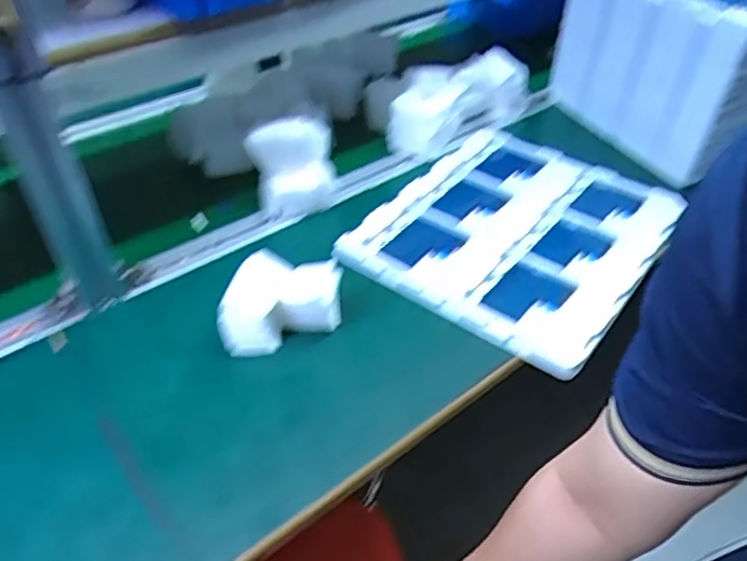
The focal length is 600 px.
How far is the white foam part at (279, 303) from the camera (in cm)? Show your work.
Opposite edges: (216, 312), (341, 312)
Real size ≈ 11.7 cm
Size in pixels = 341 − 216 = 125 px
Distance = focal length × real size ÷ size in pixels = 600 × 11.7 ÷ 125 = 56.2 cm
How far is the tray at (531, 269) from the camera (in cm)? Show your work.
Opposite edges: (406, 185), (628, 301)
Real size ≈ 28.5 cm
Size in pixels = √((628 − 406)² + (301 − 185)²) = 250 px
Distance = focal length × real size ÷ size in pixels = 600 × 28.5 ÷ 250 = 68.4 cm
